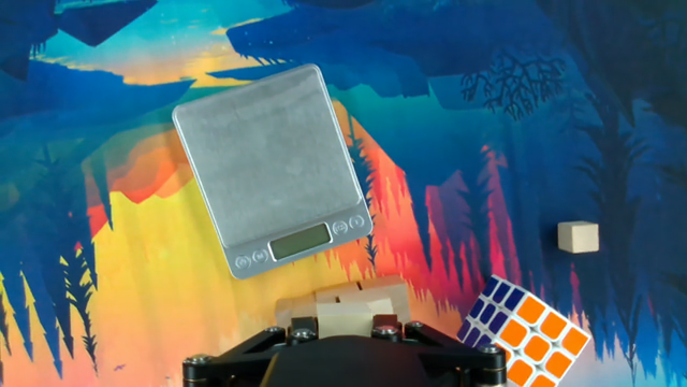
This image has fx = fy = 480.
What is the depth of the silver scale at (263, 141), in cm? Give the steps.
Real span ≈ 12.5 cm
Edges: (244, 86), (303, 257)
Apparent span = sqrt((303 - 244)^2 + (257 - 86)^2) = 181 px
Distance from the camera = focal length * real span / apparent span = 480 * 12.5 / 181 = 33.1 cm
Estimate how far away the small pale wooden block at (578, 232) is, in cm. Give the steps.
Real span ≈ 2.3 cm
Edges: (578, 221), (578, 253)
Apparent span = 253 - 221 = 32 px
Distance from the camera = focal length * real span / apparent span = 480 * 2.3 / 32 = 34.5 cm
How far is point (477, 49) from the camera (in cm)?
35.6
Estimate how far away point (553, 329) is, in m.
0.318
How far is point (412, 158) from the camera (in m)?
0.358
